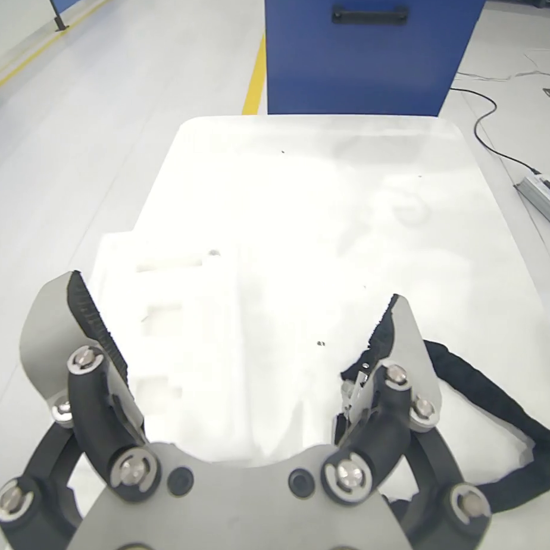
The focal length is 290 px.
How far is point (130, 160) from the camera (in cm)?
159.7
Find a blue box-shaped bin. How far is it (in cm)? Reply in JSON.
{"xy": [361, 37], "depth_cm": 53.9}
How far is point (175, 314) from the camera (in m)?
0.358
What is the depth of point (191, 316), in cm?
35.3
